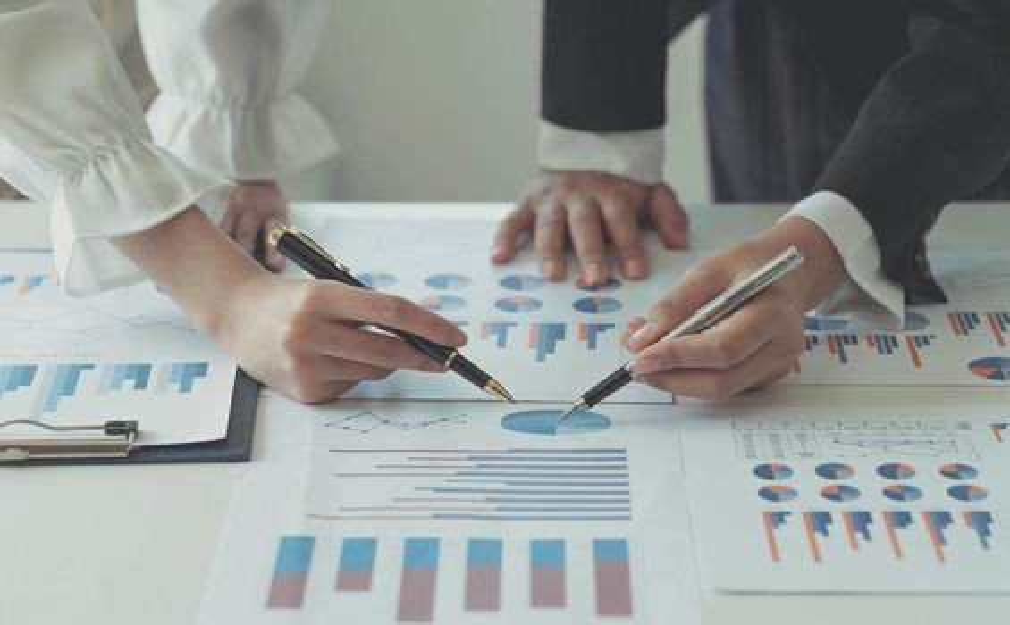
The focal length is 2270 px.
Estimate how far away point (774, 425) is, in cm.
100.9
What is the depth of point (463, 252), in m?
1.188
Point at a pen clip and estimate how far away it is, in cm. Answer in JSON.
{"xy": [315, 247], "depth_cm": 103.9}
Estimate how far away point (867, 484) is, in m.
0.962
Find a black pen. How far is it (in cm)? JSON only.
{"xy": [698, 324], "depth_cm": 103.0}
